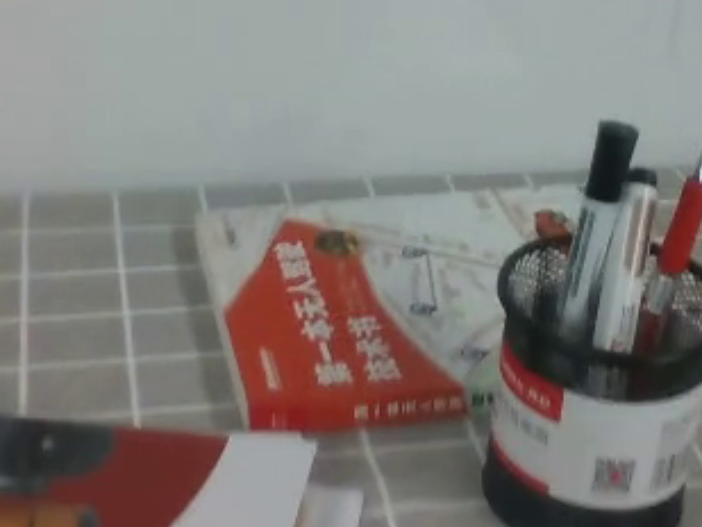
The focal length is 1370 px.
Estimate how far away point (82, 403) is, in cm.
61.7
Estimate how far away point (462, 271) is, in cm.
70.0
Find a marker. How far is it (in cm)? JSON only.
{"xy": [598, 203], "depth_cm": 54.5}
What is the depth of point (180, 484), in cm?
54.7
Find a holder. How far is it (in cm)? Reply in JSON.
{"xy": [594, 441], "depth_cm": 52.0}
